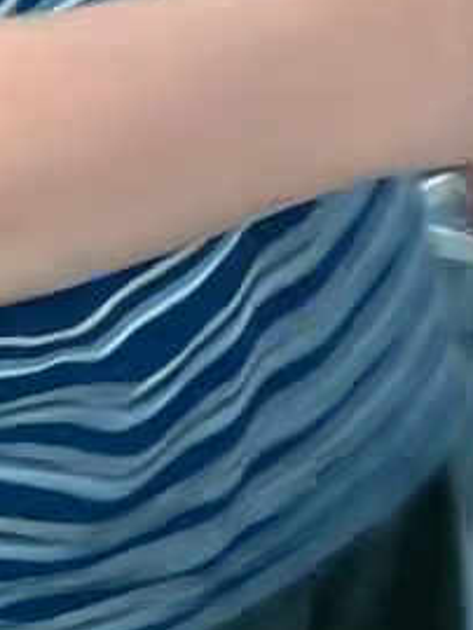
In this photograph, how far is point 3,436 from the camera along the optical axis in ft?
1.089

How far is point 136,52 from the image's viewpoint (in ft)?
0.654

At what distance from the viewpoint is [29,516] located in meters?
0.357

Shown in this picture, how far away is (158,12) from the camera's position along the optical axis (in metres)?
0.202

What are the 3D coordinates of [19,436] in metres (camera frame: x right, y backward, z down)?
(-0.079, -0.333, 0.044)

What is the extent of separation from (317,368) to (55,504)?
130 mm

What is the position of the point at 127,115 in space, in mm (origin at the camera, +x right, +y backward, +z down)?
(-24, -199, -44)

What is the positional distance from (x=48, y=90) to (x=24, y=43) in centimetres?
1.3

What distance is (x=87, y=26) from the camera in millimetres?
202

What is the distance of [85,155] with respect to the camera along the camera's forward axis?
200 millimetres

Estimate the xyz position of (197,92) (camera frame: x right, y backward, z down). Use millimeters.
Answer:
(-9, -201, -49)

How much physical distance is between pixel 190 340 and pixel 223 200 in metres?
0.133

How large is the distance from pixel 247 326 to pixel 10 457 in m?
0.103

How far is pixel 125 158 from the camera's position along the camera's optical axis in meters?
0.203

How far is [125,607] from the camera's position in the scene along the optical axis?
406 millimetres

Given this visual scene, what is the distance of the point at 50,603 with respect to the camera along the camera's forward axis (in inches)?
15.38
